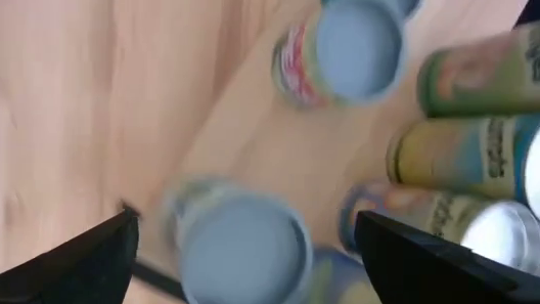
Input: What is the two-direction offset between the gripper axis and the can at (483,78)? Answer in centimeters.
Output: Shift 17.3 centimeters to the right and 3.3 centimeters up.
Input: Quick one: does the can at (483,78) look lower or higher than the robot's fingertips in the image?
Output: The can at (483,78) is higher in the image.
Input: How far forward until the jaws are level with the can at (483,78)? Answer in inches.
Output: Estimated 5.6 inches.
